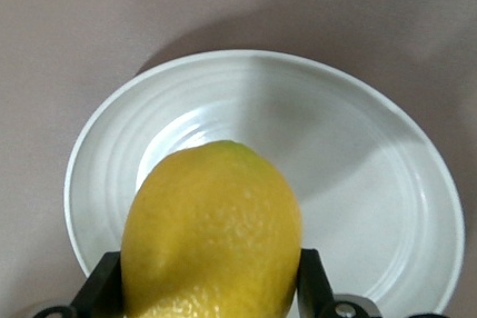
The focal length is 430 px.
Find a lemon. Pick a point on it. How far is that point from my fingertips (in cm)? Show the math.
Where the fingertips would meet: pixel (211, 266), depth ≈ 16.4 cm
Lemon: pixel (210, 247), depth ≈ 12.5 cm
Ahead = object depth - fingertip depth = 12.5 - 16.4 = -3.9 cm
Right of the fingertips ≈ 0.2 cm
Down from the fingertips ≈ -2.0 cm
Straight-line distance = √(ahead² + right² + down²) = √((-3.9)² + 0.2² + (-2.0)²) = 4.4 cm
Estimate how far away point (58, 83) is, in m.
0.235
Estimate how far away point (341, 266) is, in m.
0.230
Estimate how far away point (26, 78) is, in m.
0.237
